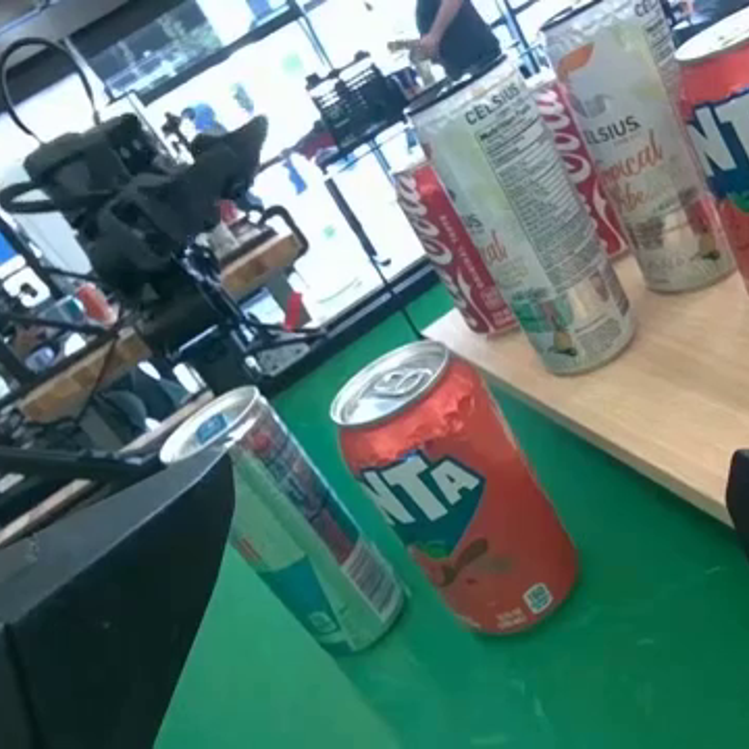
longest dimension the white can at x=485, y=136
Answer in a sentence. Judging from the image, the white can at x=485, y=136 is about 15.4 cm long.
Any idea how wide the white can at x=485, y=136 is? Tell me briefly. The white can at x=485, y=136 has a width of 5.3 cm.
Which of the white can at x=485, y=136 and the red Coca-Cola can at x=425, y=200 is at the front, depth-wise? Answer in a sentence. Between the white can at x=485, y=136 and the red Coca-Cola can at x=425, y=200, the lens is nearest to the white can.
